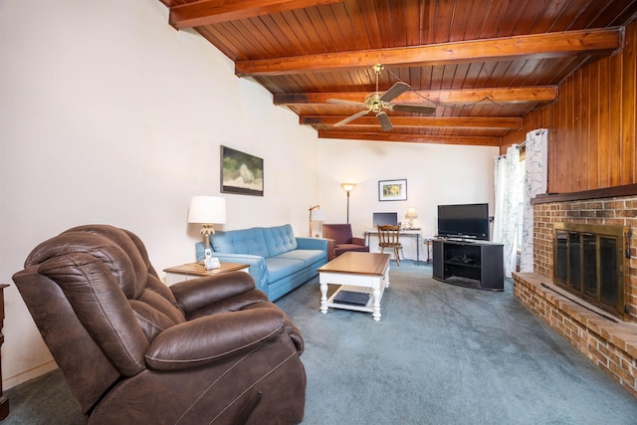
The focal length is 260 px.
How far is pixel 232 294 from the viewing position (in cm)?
184

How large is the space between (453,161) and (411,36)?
11.2 ft

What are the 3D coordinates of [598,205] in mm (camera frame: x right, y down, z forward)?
(2333, -58, 2186)

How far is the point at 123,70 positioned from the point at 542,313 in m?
4.39

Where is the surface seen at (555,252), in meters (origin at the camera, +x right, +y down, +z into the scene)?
(2.47, 0.41, 2.73)

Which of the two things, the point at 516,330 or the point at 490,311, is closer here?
the point at 516,330

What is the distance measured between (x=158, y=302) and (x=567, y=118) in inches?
173

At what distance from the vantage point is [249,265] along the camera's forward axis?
262 cm

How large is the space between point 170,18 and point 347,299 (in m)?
3.34

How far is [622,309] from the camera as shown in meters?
1.84

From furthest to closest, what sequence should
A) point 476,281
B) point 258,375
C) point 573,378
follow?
point 476,281
point 573,378
point 258,375

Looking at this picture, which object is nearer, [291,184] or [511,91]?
[511,91]

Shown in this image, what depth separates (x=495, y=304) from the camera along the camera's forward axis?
3.02m

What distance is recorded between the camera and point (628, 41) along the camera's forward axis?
7.22ft

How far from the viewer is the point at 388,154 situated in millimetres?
5863

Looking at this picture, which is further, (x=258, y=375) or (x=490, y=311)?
(x=490, y=311)

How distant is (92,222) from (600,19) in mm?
4459

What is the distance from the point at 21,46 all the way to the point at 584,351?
4.34 metres

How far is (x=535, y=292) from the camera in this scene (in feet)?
8.82

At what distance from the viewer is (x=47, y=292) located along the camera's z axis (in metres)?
0.85

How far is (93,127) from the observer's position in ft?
6.48

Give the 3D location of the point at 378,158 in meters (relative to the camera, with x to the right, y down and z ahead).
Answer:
(1.36, -1.22, 5.93)

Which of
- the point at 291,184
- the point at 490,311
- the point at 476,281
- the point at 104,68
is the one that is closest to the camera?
the point at 104,68
